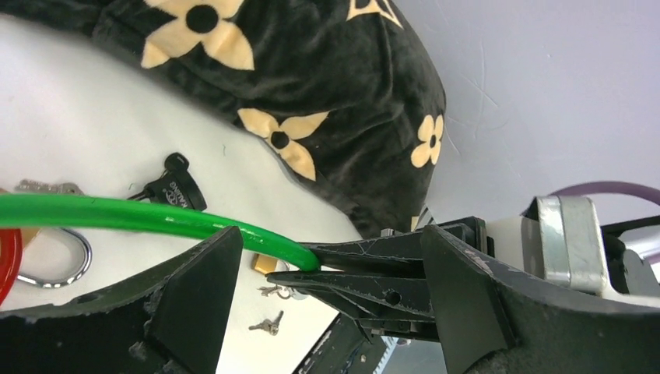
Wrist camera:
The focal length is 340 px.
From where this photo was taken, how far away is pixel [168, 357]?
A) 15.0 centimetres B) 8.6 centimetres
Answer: B
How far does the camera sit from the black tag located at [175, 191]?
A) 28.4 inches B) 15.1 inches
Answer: B
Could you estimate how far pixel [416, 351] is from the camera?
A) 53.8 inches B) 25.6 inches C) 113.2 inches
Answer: B
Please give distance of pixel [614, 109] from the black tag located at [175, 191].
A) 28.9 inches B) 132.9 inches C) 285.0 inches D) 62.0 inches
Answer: A
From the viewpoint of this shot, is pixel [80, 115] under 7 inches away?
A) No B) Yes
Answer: A
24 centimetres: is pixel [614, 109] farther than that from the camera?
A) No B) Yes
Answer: B
